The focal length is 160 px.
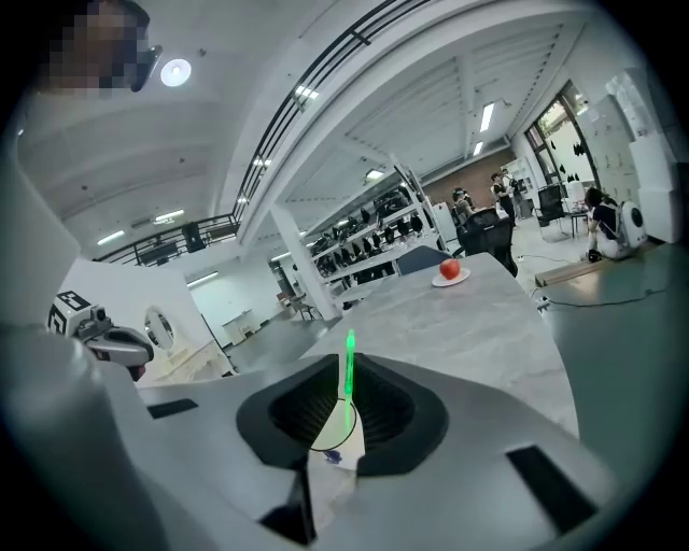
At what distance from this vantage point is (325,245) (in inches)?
105.07

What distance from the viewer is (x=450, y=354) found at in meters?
0.272

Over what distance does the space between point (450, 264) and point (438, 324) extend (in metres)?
0.289

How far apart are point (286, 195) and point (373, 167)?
7.010 ft

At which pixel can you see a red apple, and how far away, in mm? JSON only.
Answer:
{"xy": [451, 271], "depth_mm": 552}

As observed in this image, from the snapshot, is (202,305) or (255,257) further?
(255,257)

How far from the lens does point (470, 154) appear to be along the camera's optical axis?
12.321 feet

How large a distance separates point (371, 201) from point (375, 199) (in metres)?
0.066

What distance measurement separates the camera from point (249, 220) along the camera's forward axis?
3.247 m

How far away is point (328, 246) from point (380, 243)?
0.846m

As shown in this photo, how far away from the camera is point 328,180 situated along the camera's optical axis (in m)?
3.265

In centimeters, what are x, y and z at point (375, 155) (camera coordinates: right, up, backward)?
(57.0, 227.7, -268.6)

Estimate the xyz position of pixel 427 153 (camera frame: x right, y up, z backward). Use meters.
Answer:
(2.174, 3.191, -3.434)

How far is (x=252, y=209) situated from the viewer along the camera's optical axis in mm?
2944

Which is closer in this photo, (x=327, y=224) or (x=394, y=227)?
(x=394, y=227)

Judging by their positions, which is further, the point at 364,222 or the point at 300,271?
the point at 300,271

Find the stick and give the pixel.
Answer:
(350, 362)

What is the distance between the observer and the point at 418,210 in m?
1.456

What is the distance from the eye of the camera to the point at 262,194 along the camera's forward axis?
2629mm
